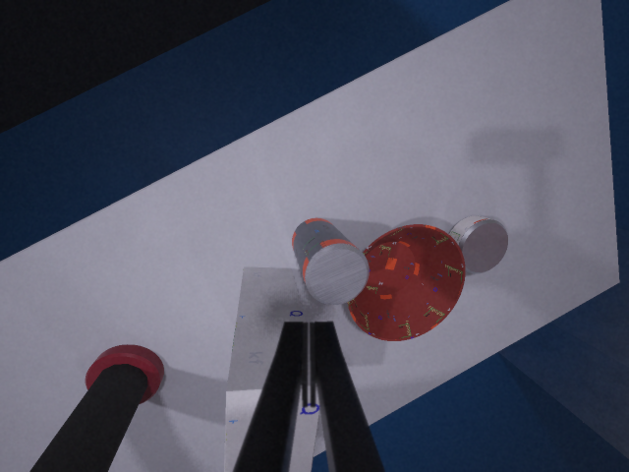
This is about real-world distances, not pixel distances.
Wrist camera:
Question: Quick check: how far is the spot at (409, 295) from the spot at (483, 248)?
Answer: 13 centimetres

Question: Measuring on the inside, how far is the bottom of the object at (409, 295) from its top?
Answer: 6 centimetres

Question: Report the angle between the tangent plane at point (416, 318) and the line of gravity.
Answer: 33°

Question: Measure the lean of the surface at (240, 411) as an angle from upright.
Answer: 90°

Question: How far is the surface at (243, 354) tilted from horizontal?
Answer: 90°

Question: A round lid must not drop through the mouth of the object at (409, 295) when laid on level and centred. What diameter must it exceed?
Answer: 16 centimetres

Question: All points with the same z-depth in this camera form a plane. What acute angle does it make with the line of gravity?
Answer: 70°

